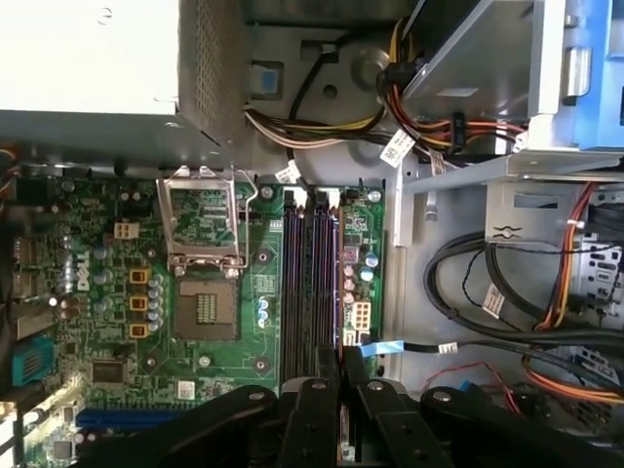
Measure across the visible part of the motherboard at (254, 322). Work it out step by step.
True size ~ 23.7 cm
Opposite edges: (23, 322), (380, 322)
Size in pixels = 380 - 23 = 357 px
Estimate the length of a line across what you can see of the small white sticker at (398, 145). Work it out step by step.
True size ~ 2.0 cm
Opposite edges: (387, 162), (407, 135)
Size in pixels = sqrt((407 - 387)**2 + (162 - 135)**2) = 34 px
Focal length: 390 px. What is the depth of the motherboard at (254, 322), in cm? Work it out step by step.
Depth = focal length * true size / size in pixels = 390 * 23.7 / 357 = 25.9 cm
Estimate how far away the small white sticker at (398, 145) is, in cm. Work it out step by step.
Depth = focal length * true size / size in pixels = 390 * 2.0 / 34 = 22.9 cm
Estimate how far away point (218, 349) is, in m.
0.266
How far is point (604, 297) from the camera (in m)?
0.260
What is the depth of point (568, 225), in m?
0.218
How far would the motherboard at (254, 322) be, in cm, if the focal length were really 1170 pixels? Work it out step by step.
Depth = focal length * true size / size in pixels = 1170 * 23.7 / 357 = 77.7 cm
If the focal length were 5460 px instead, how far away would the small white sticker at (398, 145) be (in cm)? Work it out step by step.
Depth = focal length * true size / size in pixels = 5460 * 2.0 / 34 = 321.2 cm
